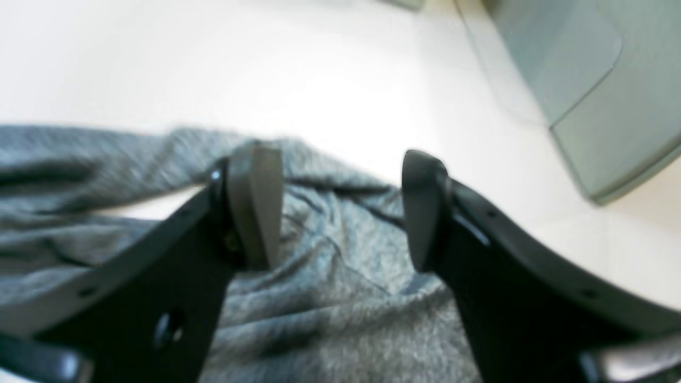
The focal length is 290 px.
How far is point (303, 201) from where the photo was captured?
197mm

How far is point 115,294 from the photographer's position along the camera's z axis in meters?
0.053

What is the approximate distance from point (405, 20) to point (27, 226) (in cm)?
45.2

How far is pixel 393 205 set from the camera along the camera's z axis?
0.212m

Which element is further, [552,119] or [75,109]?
[552,119]

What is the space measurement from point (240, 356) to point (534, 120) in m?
0.387

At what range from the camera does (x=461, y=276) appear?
0.263ft

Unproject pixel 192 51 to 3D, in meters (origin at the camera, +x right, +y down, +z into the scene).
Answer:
(-0.129, -0.121, 0.249)

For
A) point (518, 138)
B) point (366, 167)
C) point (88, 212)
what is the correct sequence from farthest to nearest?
point (518, 138) → point (366, 167) → point (88, 212)

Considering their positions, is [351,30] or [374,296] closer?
[374,296]

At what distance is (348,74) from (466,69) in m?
0.180

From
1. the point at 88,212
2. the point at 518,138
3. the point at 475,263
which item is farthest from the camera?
the point at 518,138

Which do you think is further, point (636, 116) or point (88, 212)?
point (636, 116)

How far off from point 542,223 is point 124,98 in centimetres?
34.2

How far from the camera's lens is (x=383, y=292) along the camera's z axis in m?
0.173

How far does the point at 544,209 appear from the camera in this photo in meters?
0.264

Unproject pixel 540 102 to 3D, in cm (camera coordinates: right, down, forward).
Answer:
(24.6, -11.1, 36.2)

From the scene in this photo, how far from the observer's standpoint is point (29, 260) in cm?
13.7

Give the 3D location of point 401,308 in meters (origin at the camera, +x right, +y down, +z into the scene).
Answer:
(0.034, 0.067, 0.168)

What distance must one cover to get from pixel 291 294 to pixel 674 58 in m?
0.360

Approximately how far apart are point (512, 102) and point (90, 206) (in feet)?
1.386

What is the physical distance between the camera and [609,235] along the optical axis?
27.0 cm

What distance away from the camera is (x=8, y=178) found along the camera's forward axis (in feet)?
0.506
